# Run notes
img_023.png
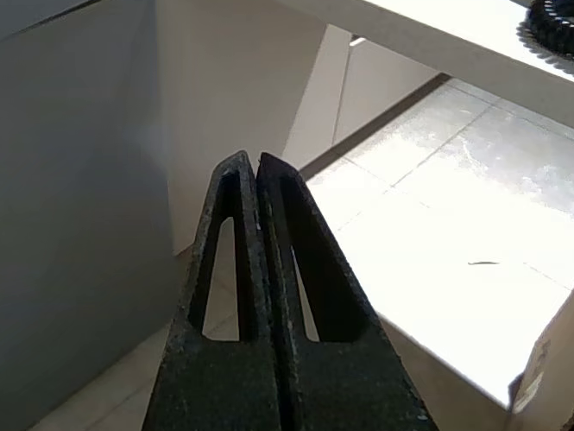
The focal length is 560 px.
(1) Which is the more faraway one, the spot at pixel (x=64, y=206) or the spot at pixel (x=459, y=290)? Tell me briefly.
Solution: The spot at pixel (x=459, y=290).
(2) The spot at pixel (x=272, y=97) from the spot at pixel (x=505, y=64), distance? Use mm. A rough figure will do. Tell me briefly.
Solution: 703 millimetres or so.
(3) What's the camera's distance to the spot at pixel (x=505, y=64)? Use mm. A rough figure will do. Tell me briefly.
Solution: Its depth is about 494 millimetres.
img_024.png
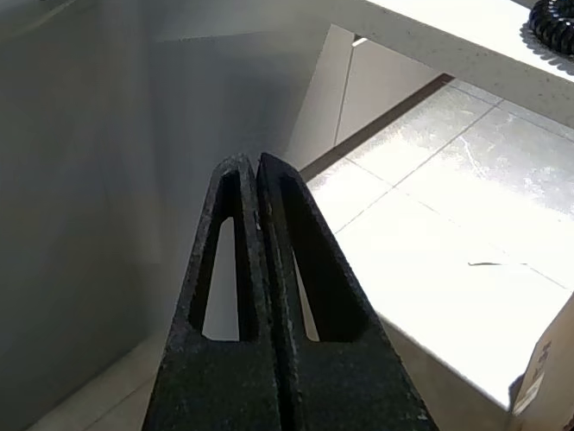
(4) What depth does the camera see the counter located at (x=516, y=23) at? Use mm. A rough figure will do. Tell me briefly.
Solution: It's 532 millimetres away.
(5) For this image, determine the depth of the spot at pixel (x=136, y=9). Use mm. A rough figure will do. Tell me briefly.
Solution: Approximately 678 millimetres.
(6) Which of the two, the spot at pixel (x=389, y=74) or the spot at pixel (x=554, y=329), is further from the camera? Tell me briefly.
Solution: The spot at pixel (x=389, y=74), by depth.
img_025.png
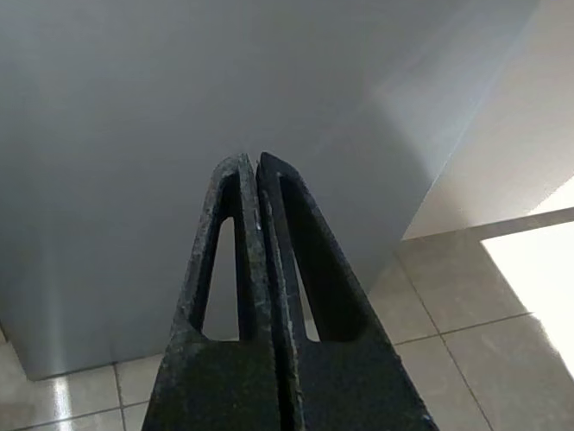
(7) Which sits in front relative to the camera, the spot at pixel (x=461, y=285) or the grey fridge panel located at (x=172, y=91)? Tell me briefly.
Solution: The grey fridge panel located at (x=172, y=91) is closer to the camera.
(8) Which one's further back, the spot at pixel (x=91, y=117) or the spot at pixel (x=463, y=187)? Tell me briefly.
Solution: The spot at pixel (x=463, y=187) is more distant.
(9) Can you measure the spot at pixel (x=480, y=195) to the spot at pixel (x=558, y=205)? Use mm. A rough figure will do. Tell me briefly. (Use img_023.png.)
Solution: It's about 203 millimetres.
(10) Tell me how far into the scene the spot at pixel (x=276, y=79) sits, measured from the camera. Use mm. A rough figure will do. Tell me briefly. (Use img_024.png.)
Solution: The depth is 1120 millimetres.
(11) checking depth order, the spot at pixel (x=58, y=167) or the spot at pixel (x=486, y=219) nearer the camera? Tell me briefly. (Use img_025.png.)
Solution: The spot at pixel (x=58, y=167) is nearer.
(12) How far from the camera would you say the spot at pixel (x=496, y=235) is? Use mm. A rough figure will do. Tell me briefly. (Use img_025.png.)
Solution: It's roughly 1244 millimetres from the lens.
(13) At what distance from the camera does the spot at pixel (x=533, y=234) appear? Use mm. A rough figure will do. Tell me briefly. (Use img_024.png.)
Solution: Roughly 1503 millimetres from the viewpoint.
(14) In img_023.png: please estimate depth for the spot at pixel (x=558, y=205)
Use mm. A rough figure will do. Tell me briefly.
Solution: That's 1588 millimetres.
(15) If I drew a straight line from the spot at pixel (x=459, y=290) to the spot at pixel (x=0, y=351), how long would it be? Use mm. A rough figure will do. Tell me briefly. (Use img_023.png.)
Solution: Close to 994 millimetres.
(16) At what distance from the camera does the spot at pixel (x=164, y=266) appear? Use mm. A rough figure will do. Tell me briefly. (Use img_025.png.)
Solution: 705 millimetres or so.
